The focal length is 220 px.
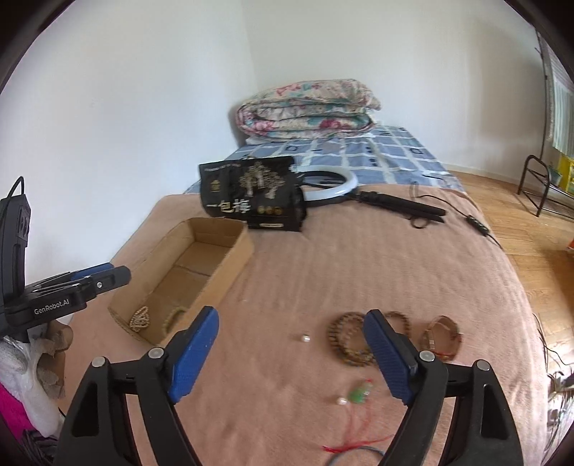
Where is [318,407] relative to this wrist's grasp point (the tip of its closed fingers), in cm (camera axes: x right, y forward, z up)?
(3.3, 7.2, -14.2)

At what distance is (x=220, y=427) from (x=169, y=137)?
873 mm

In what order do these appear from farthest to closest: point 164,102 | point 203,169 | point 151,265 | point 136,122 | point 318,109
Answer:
point 318,109 → point 164,102 → point 136,122 → point 203,169 → point 151,265

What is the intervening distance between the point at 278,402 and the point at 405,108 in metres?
1.715

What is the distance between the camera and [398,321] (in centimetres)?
26.2

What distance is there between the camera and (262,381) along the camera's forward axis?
23.4cm

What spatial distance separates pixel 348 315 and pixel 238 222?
24.6 cm

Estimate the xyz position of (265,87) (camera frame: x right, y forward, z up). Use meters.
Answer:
(-0.169, 1.275, 1.164)

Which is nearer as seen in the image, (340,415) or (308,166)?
(340,415)

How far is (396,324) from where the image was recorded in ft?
0.853

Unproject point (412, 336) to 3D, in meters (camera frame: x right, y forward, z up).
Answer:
(0.163, 0.243, -0.115)

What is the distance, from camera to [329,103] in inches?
35.70

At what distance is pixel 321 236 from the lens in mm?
428

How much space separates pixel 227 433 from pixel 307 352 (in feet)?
0.485

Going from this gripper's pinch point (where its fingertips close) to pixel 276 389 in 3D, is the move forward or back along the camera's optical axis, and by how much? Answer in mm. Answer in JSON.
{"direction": "forward", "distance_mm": 95}

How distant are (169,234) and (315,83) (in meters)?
0.999

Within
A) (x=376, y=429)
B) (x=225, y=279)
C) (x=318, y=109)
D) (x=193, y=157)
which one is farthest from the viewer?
(x=318, y=109)

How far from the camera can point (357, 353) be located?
0.784 ft

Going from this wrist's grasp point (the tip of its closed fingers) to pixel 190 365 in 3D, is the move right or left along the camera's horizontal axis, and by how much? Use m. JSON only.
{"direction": "left", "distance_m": 0.041}

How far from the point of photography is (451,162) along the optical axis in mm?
1297

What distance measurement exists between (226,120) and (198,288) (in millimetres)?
1020

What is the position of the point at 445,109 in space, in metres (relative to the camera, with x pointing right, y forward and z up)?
(1.130, 1.044, 1.007)

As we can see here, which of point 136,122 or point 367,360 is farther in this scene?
point 136,122

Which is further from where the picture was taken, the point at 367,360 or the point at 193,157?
the point at 193,157

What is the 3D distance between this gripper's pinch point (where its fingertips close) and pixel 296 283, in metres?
0.219

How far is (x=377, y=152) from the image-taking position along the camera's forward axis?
0.805m

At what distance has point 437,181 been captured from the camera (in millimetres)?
569
